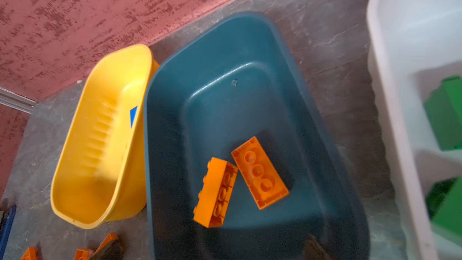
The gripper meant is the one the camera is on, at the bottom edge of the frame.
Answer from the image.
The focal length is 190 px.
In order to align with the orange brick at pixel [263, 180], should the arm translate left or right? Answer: I'm going with right.
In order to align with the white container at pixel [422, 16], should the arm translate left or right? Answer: I'm going with right.
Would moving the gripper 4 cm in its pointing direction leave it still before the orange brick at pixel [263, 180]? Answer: yes
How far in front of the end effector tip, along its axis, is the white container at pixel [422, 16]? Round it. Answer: 0.12 m along the approach axis.
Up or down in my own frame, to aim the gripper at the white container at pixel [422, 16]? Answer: Move up.
